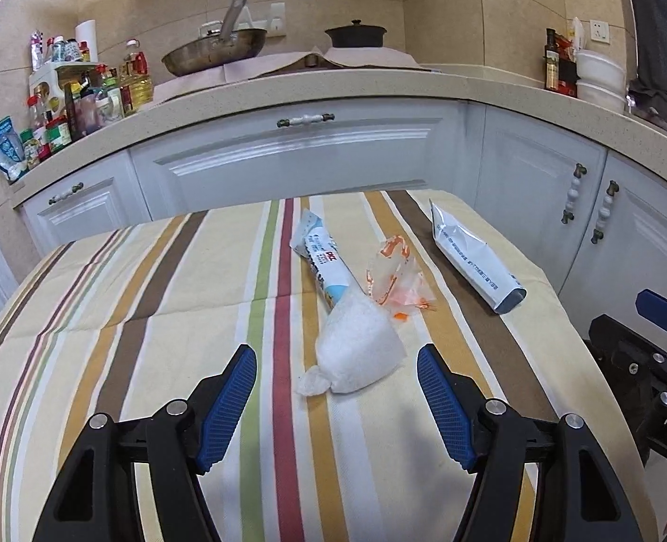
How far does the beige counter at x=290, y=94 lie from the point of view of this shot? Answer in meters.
0.490
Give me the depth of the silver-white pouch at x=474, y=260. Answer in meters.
0.220
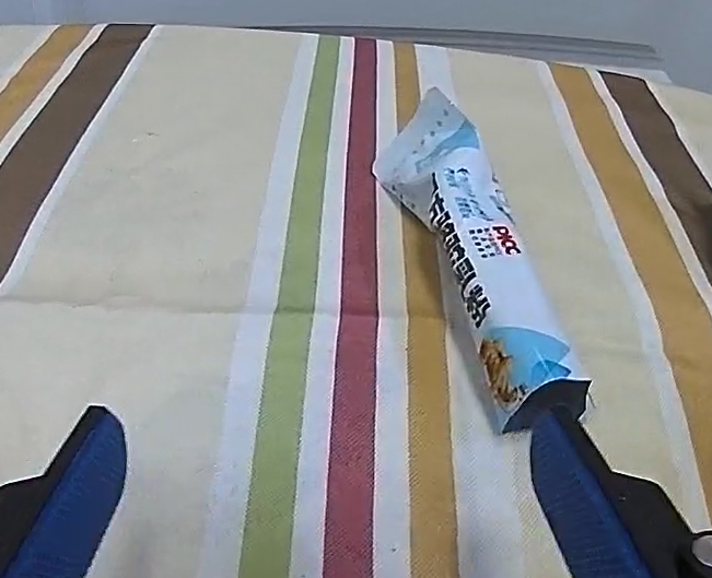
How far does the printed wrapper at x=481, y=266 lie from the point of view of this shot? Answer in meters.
0.189
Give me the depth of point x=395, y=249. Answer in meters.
0.233
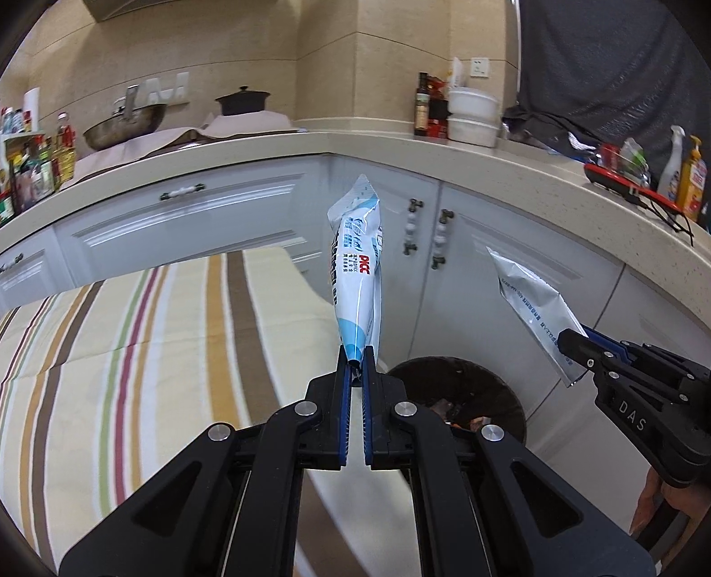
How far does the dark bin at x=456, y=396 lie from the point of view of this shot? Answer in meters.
0.494
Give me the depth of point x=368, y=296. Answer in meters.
0.129
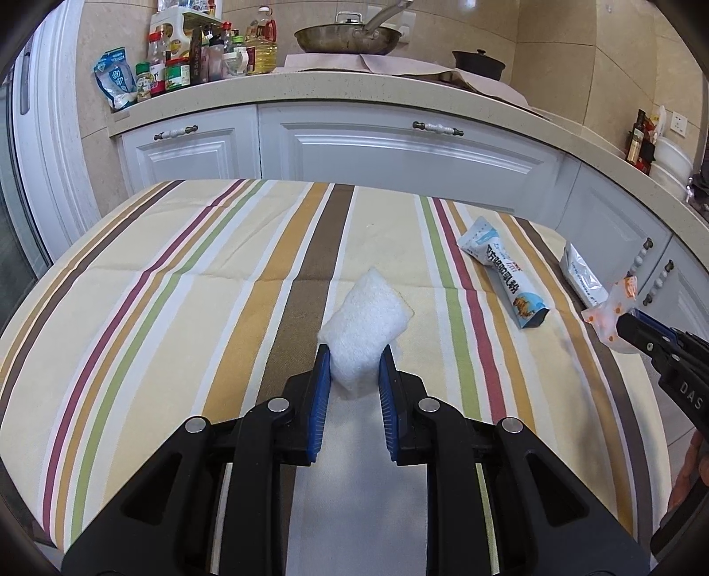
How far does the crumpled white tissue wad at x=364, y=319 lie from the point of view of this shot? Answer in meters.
0.116
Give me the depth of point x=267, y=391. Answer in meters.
0.149
